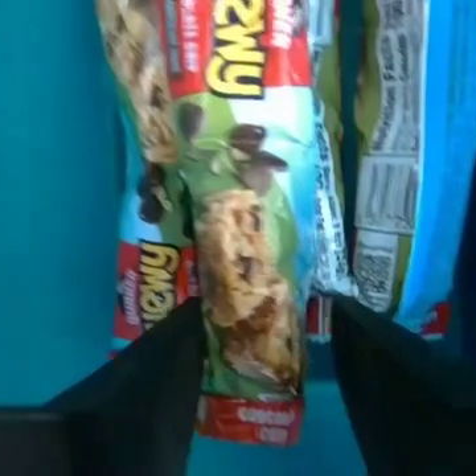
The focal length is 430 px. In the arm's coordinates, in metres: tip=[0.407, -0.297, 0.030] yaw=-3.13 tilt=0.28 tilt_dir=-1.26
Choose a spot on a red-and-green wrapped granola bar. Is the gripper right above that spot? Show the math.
Red-and-green wrapped granola bar: pixel (239, 266)
Where the gripper would land: (268, 312)
Error right in the image ≈ -0.007 m
Error up in the image ≈ 0.014 m
Image right, in the arm's axes = (cos(yaw), sin(yaw)) = (cos(-3.13), sin(-3.13)) = (-1.000, -0.012)
Image up, in the arm's axes = (-sin(yaw), cos(yaw)) = (0.012, -1.000)
Move = error right × image right + error up × image up = -0.007 × (-1.000, -0.012) + 0.014 × (0.012, -1.000) = (0.007, -0.014) m
Goal = tip + move = (0.407, -0.297) + (0.007, -0.014) = (0.414, -0.311) m
Distance to move = √(0.007² + (-0.014)²) = 0.016 m
Lined up (within 0.02 m)? 0.016 < 0.02, so yes
